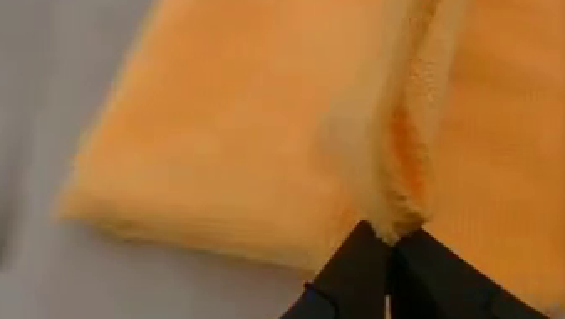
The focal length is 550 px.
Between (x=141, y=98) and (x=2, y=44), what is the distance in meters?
0.083

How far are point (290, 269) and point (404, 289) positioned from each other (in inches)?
3.41

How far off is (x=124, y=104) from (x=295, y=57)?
2.34 inches

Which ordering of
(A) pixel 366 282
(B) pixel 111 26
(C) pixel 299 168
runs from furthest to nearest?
(B) pixel 111 26 > (C) pixel 299 168 > (A) pixel 366 282

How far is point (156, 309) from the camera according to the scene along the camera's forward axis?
0.171m

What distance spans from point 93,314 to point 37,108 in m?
0.084

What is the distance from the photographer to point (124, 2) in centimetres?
22.7

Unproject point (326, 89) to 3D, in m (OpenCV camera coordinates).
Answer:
(0.015, -0.023, 0.178)

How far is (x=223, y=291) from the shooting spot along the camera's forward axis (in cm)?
16.9

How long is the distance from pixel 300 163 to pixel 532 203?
0.071 m

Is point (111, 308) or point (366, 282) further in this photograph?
point (111, 308)

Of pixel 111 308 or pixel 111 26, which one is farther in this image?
pixel 111 26

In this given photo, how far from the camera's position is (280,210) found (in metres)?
0.157

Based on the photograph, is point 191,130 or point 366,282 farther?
point 191,130

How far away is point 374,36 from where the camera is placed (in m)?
0.181

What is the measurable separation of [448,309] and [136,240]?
5.17 inches

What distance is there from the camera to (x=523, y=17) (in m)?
0.186

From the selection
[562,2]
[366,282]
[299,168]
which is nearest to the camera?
[366,282]

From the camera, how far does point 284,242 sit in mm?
154

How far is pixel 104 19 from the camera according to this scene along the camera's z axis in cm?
22.5

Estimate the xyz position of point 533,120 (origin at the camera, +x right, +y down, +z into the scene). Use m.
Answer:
(0.082, -0.013, 0.170)

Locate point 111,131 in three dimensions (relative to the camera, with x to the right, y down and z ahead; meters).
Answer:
(-0.055, -0.009, 0.181)

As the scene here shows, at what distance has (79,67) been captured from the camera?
217mm
